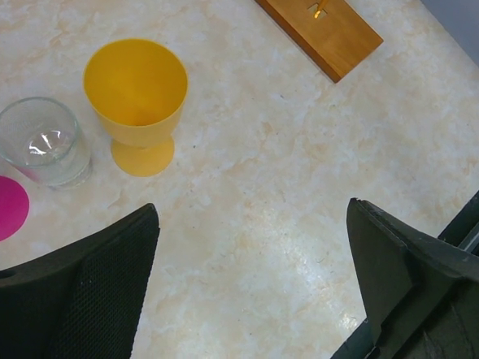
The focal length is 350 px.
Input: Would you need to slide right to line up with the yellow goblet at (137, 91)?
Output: no
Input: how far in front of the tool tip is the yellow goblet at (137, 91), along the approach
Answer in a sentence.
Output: The forward offset of the yellow goblet at (137, 91) from the gripper's fingertips along the tool axis is 8.1 in.
